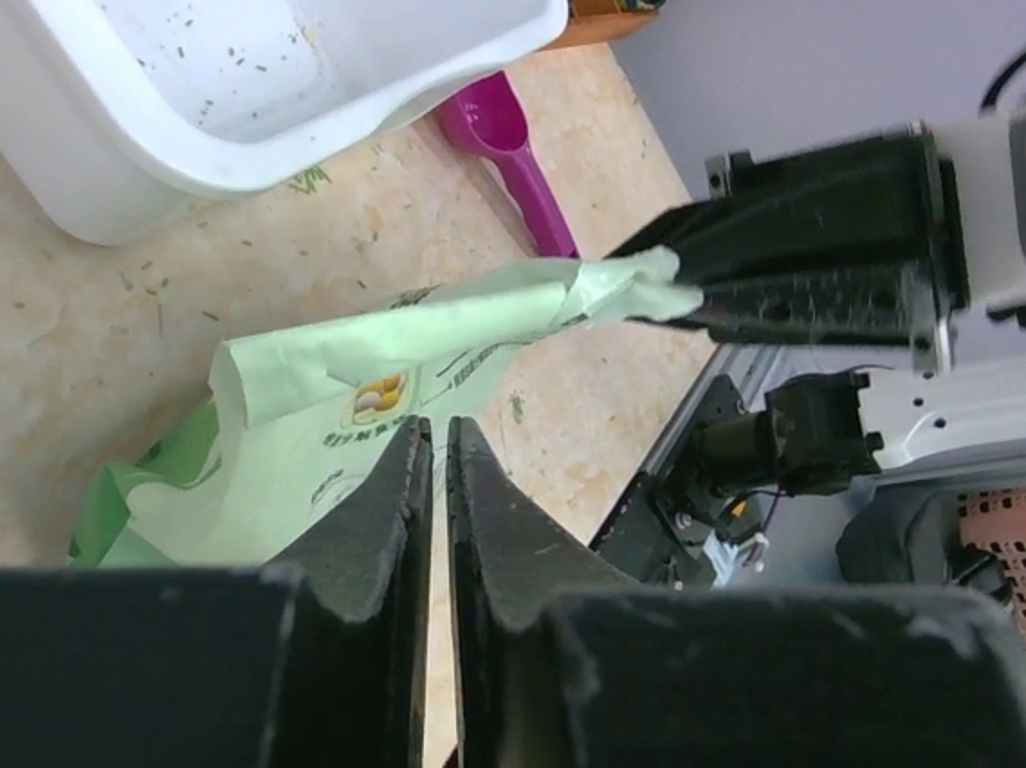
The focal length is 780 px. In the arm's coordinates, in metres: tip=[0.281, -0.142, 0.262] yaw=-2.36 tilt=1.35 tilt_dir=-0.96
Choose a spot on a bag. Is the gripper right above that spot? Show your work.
Bag: at (318, 384)
Going straight down, the gripper lands at: (81, 571)
Offset right in the picture: about -0.006 m (measured parallel to the ground, though from here the point appears right of the landing spot)
Offset up in the picture: about 0.020 m
Picture right, in the arm's axes = (cos(yaw), sin(yaw)) = (cos(-2.36), sin(-2.36)) = (-0.710, -0.704)
Picture up, in the arm's axes = (-sin(yaw), cos(yaw)) = (0.704, -0.710)
Move = offset right * picture right + offset up * picture up = -0.006 * (-0.710, -0.704) + 0.020 * (0.704, -0.710) = (0.018, -0.010) m
Target = tip + move = (0.281, -0.142) + (0.018, -0.010) = (0.299, -0.152) m
Distance to move = sqrt(0.018^2 + (-0.010)^2) = 0.021 m
Lined up (within 0.02 m)? 0.021 >= 0.02, so no
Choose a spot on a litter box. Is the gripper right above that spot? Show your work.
Litter box: at (175, 45)
Going straight down, the gripper lands at: (81, 571)
Offset right in the picture: about -0.005 m (measured parallel to the ground, though from here the point appears right of the landing spot)
Offset up in the picture: about 0.284 m
Picture right, in the arm's axes = (cos(yaw), sin(yaw)) = (cos(-2.36), sin(-2.36)) = (-0.710, -0.704)
Picture up, in the arm's axes = (-sin(yaw), cos(yaw)) = (0.704, -0.710)
Move = offset right * picture right + offset up * picture up = -0.005 * (-0.710, -0.704) + 0.284 * (0.704, -0.710) = (0.203, -0.198) m
Target = tip + move = (0.281, -0.142) + (0.203, -0.198) = (0.484, -0.340) m
Distance to move = sqrt(0.203^2 + (-0.198)^2) = 0.284 m
Lined up (within 0.02 m)? 0.284 >= 0.02, so no
